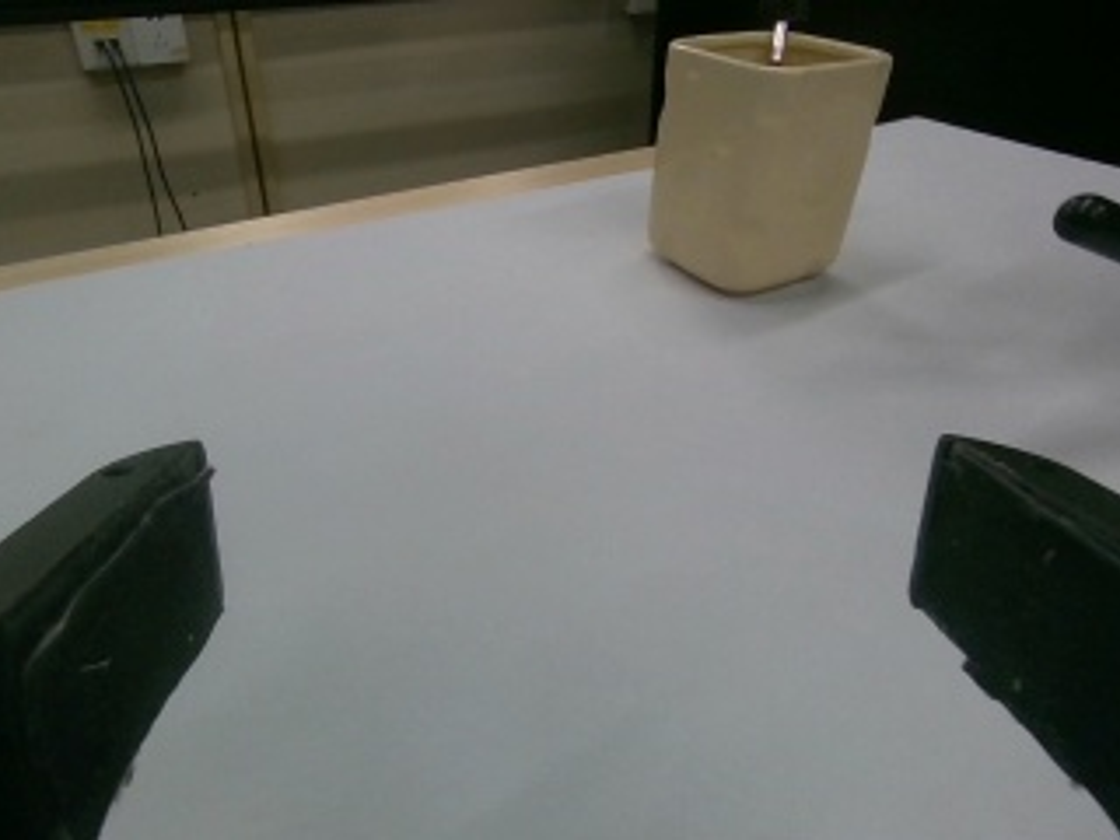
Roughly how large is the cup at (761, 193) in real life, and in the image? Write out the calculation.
Actual span ≈ 10.3 cm
Edges: (750, 290), (778, 65)
Span in pixels = √((778 - 750)² + (290 - 65)²) = 227 px
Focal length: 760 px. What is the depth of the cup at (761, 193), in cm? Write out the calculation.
Depth = focal length · actual span / span in pixels = 760 · 10.3 / 227 = 34.5 cm
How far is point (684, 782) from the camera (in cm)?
17.9
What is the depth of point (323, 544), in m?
0.243
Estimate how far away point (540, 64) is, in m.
1.708
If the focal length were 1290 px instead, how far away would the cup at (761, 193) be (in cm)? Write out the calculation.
Depth = focal length · actual span / span in pixels = 1290 · 10.3 / 227 = 58.5 cm
